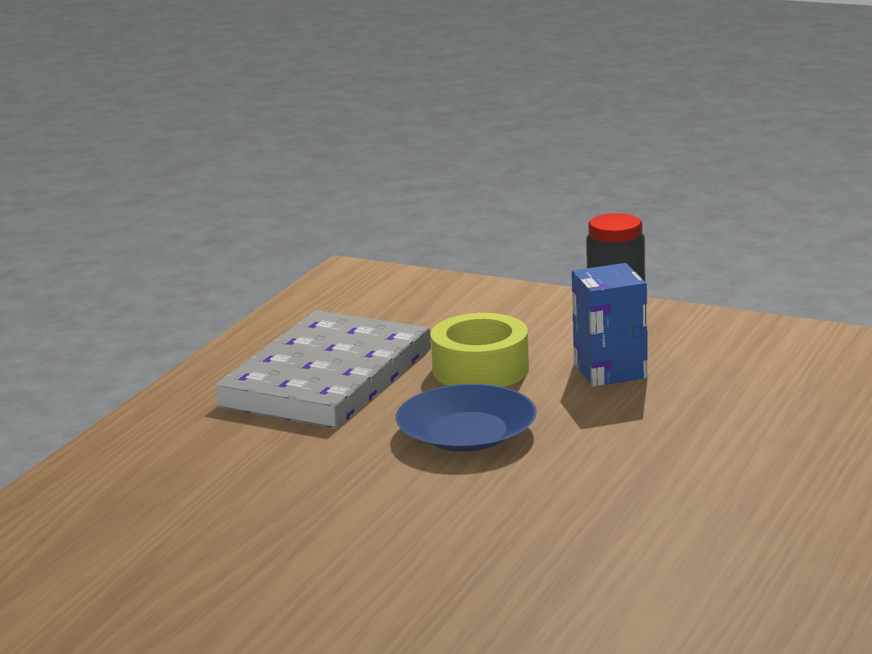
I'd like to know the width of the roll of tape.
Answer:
Approx. 0.4 ft
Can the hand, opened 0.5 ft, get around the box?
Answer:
Yes
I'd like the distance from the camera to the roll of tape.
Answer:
Approx. 7.1 ft
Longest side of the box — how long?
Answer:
Approx. 0.4 ft
